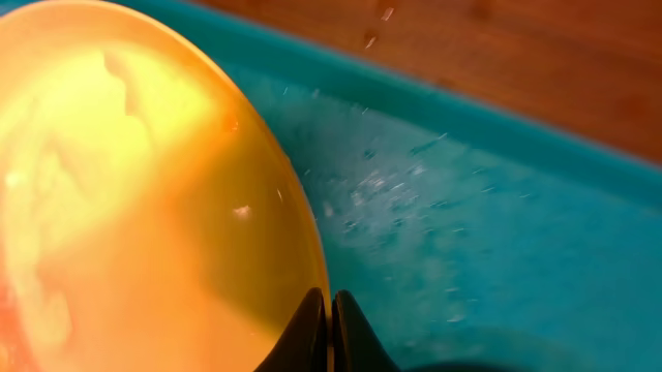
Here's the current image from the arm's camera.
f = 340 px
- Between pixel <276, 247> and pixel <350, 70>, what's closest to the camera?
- pixel <276, 247>
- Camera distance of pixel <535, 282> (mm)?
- around 168 mm
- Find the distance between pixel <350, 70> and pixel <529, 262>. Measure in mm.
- around 130 mm
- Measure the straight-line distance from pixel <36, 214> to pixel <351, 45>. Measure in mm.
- around 148 mm
